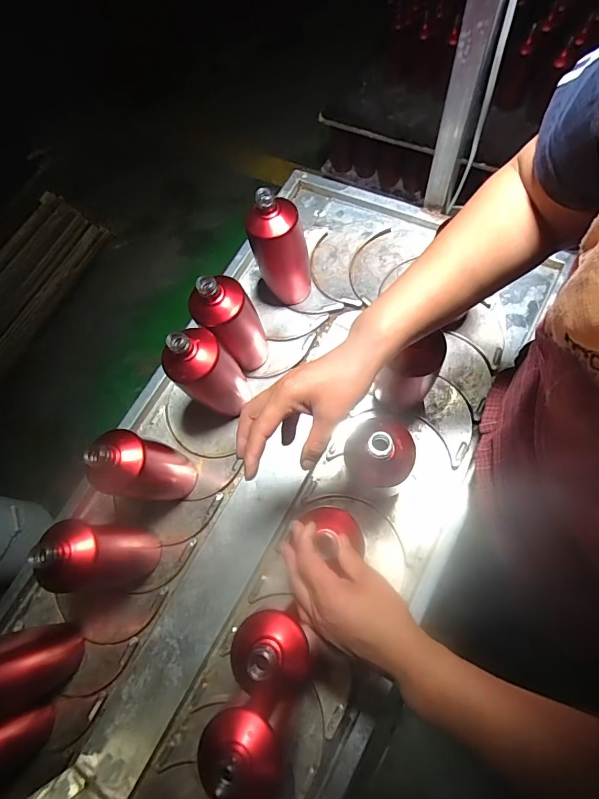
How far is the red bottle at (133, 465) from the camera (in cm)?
55.9
